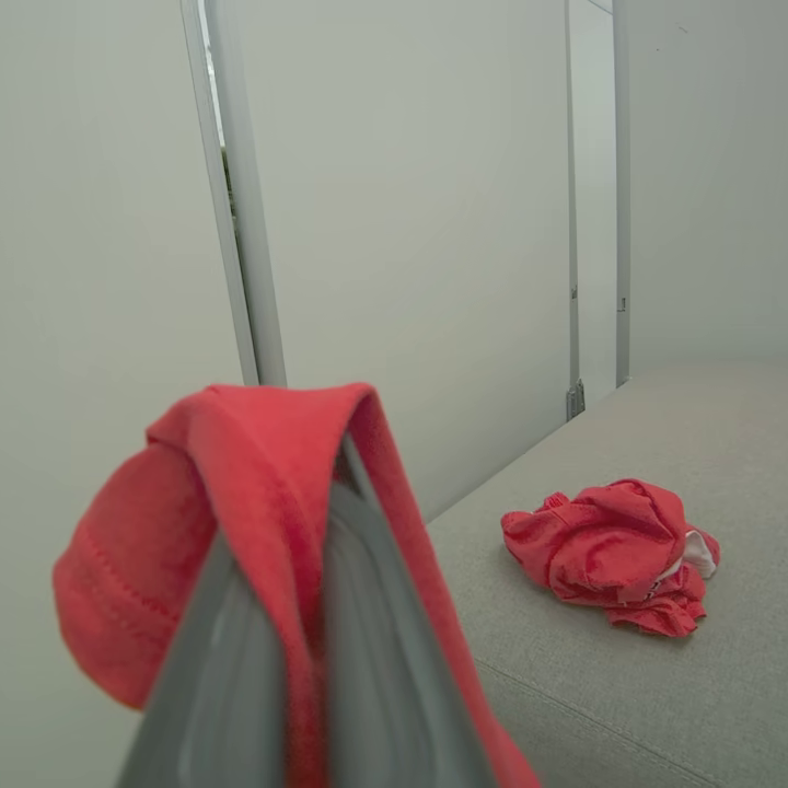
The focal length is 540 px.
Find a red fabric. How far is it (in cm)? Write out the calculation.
Position in the image: (595, 545)
Edges: (592, 606), (627, 479)
Size in the image = sqrt((627 - 592)**2 + (606 - 479)**2) = 132 px
Real size ~ 11.6 cm
Distance = focal length * real size / size in the image = 540 * 11.6 / 132 = 47.5 cm
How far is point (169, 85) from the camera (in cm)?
62.1
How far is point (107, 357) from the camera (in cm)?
61.3
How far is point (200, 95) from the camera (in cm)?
64.9
